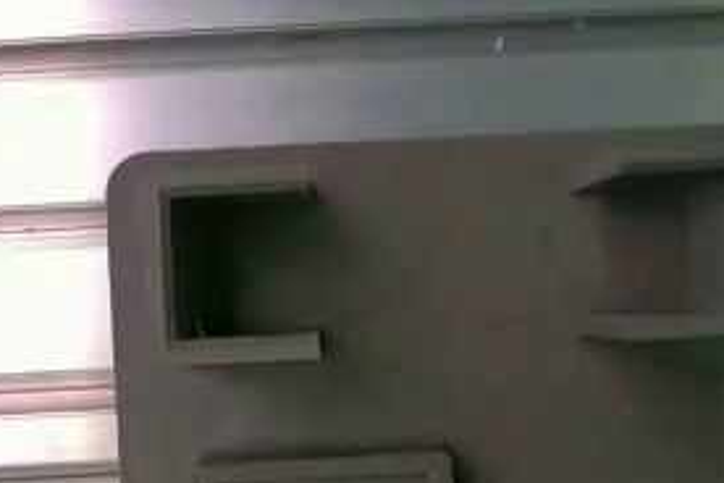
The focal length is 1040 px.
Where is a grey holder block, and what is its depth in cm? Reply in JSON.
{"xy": [693, 227], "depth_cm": 23.9}
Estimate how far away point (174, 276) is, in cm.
20.5
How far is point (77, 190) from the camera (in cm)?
24.8
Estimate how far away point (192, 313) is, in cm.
22.0
